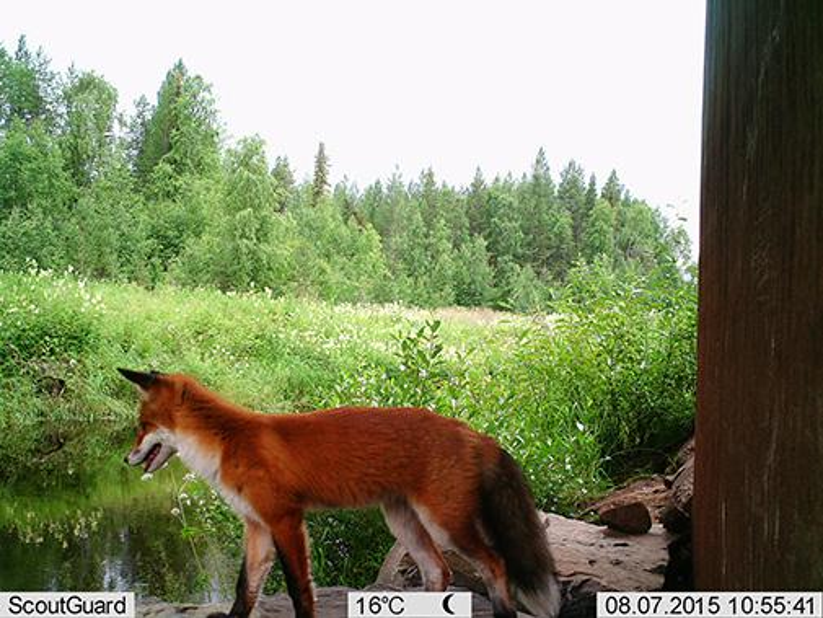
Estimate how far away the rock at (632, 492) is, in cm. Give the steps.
Opposite edges: (590, 503), (664, 506)
Real span ≈ 22.0 cm
Span in pixels = √((664 − 590)² + (506 − 503)²) = 74 px
Focal length ≈ 1000 px
Depth = focal length × real span / span in pixels = 1000 × 22.0 / 74 = 297.3 cm
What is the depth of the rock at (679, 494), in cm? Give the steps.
Opposite edges: (689, 454), (682, 533)
Real span ≈ 17.7 cm
Span in pixels = √((689 − 682)² + (533 − 454)²) = 79 px
Depth = focal length × real span / span in pixels = 1000 × 17.7 / 79 = 224.1 cm
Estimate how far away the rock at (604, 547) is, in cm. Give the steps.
Opposite edges: (550, 545), (668, 558)
Real span ≈ 25.2 cm
Span in pixels = √((668 − 550)² + (558 − 545)²) = 119 px
Depth = focal length × real span / span in pixels = 1000 × 25.2 / 119 = 211.8 cm
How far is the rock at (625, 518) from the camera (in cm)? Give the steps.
Opposite edges: (599, 518), (652, 518)
Real span ≈ 12.3 cm
Span in pixels = 652 − 599 = 53 px
Depth = focal length × real span / span in pixels = 1000 × 12.3 / 53 = 232.1 cm
